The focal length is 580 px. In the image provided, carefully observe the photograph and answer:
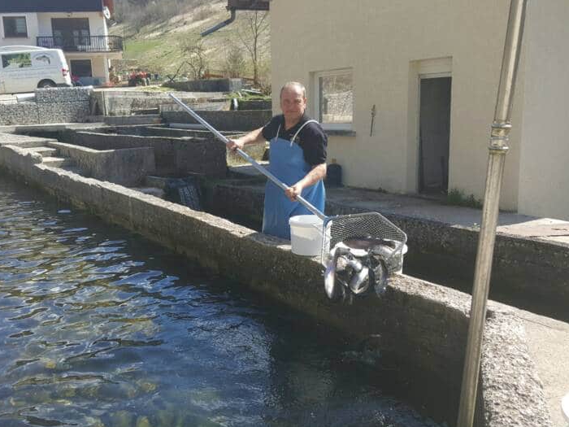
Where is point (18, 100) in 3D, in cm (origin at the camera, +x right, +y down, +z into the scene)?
(-1100, -467, 2331)

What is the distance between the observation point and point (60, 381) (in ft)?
14.3

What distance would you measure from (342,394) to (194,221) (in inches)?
133

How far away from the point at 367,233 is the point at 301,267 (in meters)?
0.88

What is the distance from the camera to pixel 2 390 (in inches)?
165

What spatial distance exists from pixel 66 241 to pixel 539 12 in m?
7.10

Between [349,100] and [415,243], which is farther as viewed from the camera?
[349,100]

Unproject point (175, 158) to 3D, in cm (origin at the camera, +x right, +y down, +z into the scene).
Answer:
(-233, -119, 1235)

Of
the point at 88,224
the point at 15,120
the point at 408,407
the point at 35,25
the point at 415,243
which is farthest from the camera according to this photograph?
the point at 35,25

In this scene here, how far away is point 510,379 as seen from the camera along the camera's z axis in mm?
3145

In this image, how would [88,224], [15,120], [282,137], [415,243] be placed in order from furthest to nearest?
1. [15,120]
2. [88,224]
3. [415,243]
4. [282,137]

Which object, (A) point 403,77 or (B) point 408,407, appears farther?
(A) point 403,77

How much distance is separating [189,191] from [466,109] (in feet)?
17.0

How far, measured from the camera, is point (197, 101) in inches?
875

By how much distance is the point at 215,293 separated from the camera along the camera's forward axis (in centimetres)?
628

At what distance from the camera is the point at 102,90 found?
23.7 metres

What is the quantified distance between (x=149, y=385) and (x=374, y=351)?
1.80 meters

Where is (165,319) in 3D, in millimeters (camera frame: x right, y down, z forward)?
(-1152, 1022, 5567)

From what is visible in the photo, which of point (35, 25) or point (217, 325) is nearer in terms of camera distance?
point (217, 325)

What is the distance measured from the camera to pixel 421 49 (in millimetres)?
9010

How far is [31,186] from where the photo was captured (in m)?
12.7

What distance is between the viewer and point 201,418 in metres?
3.95

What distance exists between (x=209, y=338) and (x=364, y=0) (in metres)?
6.92
